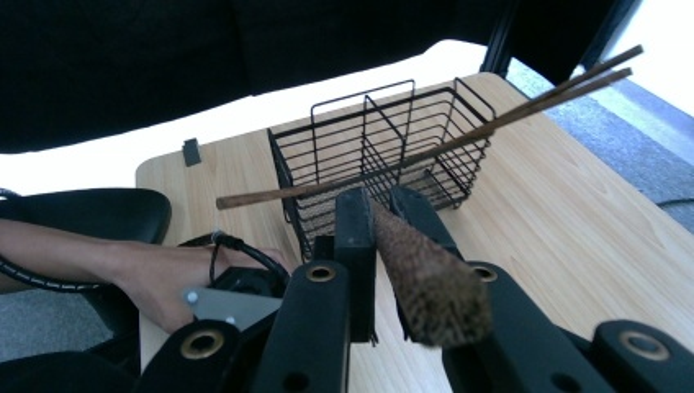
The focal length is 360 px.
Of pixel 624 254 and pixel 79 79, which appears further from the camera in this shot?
pixel 79 79

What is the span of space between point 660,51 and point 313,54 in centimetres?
137.2

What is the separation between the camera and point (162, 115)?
119.6 centimetres

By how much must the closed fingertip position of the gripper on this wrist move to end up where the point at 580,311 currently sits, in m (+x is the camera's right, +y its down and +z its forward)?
(0.224, 0.109, 0.239)

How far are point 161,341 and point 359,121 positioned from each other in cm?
38.2

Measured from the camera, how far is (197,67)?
3.712 feet

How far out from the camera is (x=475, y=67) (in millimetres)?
1646

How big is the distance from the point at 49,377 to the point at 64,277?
11.1 cm

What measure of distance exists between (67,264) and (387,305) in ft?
0.94

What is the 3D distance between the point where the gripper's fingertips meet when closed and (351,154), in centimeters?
38.9

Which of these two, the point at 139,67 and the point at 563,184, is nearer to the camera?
the point at 563,184

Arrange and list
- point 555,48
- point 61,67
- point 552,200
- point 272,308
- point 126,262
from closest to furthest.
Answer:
point 272,308 → point 126,262 → point 552,200 → point 61,67 → point 555,48

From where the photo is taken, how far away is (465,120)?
21.46 inches

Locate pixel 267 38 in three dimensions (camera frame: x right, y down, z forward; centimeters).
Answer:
(-25.9, -51.9, 116.8)

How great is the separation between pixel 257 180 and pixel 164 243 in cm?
13.4

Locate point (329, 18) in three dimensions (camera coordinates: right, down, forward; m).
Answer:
(-0.057, -0.608, 1.217)

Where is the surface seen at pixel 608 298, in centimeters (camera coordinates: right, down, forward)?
(26.7, 10.5, 35.9)

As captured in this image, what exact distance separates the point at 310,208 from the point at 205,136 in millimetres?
1016

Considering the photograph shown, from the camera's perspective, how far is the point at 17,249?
30.0 cm

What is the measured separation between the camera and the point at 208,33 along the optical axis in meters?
1.07

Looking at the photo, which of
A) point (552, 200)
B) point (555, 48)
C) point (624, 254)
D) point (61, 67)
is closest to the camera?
point (624, 254)

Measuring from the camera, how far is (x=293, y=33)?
1197 millimetres

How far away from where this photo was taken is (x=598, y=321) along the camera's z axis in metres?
0.34

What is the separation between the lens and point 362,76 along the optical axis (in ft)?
4.72

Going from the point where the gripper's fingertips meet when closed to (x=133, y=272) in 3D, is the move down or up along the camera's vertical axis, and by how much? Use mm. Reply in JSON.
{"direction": "down", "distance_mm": 56}

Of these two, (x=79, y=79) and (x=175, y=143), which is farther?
(x=175, y=143)

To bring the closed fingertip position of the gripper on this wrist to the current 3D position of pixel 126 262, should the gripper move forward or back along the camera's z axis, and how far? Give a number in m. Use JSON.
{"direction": "forward", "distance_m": 0.179}
